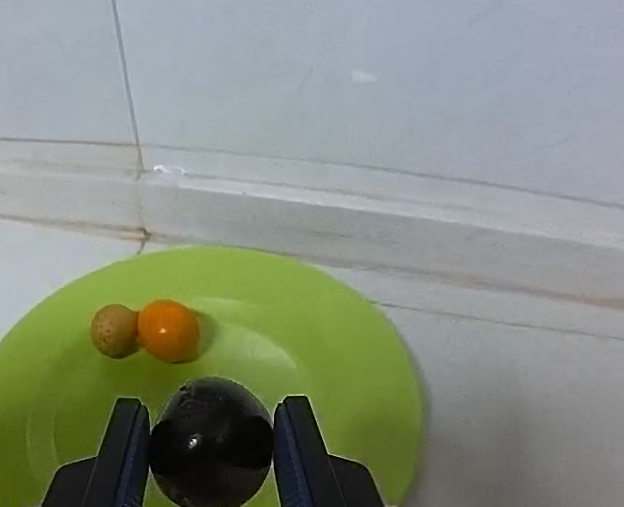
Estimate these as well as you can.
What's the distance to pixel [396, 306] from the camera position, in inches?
13.4 in
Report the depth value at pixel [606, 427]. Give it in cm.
27.1 cm
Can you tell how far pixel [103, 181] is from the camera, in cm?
36.6 cm
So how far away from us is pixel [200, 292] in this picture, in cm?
32.5 cm
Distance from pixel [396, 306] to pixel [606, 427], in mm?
142 mm
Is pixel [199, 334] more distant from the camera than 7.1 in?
Yes
